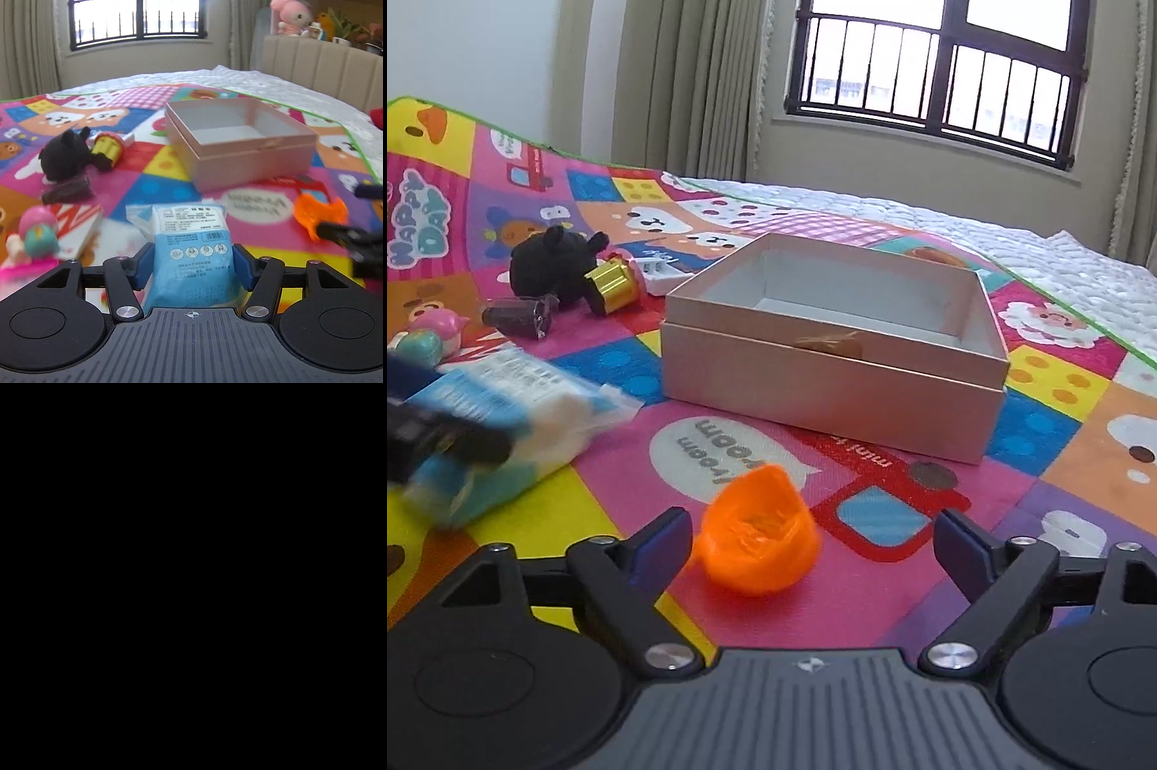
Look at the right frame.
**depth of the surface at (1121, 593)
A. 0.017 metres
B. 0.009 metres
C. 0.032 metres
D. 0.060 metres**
D.

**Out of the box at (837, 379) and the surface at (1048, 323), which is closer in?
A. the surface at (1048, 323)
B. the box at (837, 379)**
B.

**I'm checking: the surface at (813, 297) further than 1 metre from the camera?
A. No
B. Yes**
A.

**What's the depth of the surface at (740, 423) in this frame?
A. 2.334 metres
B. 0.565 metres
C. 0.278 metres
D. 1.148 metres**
C.

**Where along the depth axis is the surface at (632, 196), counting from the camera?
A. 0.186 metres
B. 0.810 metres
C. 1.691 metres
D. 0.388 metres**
B.

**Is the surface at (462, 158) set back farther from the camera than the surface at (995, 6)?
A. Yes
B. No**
B.

